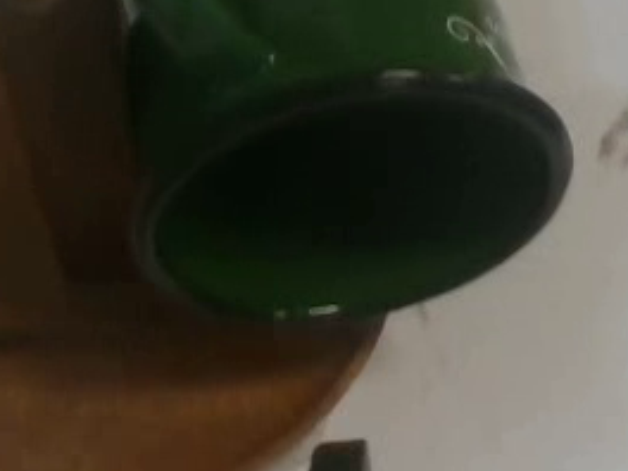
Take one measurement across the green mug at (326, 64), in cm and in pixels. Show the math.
True span ≈ 7.5 cm
Edge pixels: (129, 81), (510, 49)
Span in pixels = √((510 - 129)² + (81 - 49)²) = 382 px
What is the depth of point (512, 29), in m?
0.43
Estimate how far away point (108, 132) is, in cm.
29.9
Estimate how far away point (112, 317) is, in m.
0.36
